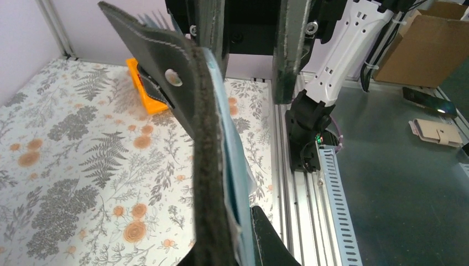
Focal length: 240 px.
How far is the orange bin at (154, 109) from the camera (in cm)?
67.9
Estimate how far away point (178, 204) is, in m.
0.488
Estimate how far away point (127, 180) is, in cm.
51.2
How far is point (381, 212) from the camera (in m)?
0.513
